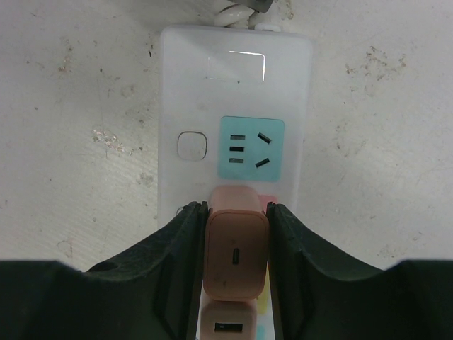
(1) A caption banner slides in from one edge of the photo. From which edge, bottom or top, must it come to cover the free teal socket before the strip?
Options: top | bottom
Solution: bottom
(2) If the photo is rotated 90 degrees clockwise, which ends up farther left: the orange plug or the strip?
Options: the orange plug | the strip
Solution: the orange plug
